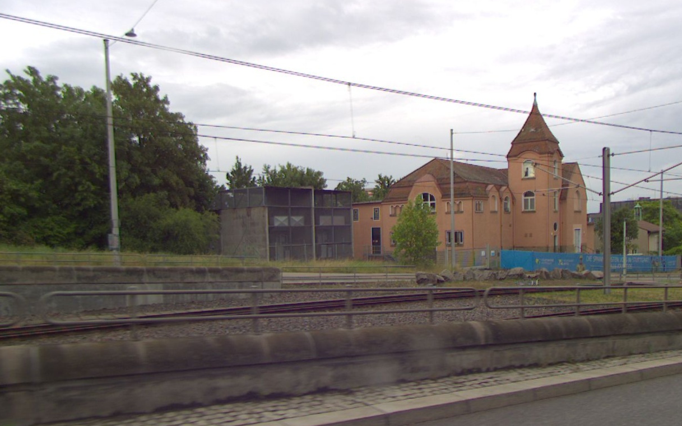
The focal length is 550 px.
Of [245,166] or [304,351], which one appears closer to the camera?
[304,351]

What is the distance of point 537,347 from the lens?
23.4 feet

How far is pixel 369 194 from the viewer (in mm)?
80428

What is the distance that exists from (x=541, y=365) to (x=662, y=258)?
7131 centimetres

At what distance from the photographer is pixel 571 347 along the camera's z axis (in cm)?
748

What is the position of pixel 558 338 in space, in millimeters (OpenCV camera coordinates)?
(2944, 1623, 7389)

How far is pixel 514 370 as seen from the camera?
653 cm

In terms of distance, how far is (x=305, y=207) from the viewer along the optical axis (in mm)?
54333

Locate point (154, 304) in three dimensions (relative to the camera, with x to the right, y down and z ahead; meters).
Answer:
(-6.73, 3.16, 19.62)

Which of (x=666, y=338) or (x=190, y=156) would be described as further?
(x=190, y=156)

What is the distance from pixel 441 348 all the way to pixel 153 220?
3728 centimetres

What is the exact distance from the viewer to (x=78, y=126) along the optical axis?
4123 centimetres

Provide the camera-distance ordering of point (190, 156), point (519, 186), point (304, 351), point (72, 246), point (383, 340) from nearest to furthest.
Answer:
1. point (304, 351)
2. point (383, 340)
3. point (72, 246)
4. point (190, 156)
5. point (519, 186)

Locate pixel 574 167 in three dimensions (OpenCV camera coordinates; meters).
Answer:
(29.87, -5.53, 71.78)

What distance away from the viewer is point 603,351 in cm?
787

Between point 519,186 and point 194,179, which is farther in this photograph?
point 519,186

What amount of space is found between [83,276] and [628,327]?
57.1 ft

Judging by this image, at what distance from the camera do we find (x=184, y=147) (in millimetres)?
47104

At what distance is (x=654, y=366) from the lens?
737cm

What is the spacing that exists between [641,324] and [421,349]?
4242mm

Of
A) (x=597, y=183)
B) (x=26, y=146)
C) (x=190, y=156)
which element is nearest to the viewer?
(x=597, y=183)

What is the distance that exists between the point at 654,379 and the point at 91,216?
4120cm

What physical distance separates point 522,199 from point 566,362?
6253cm
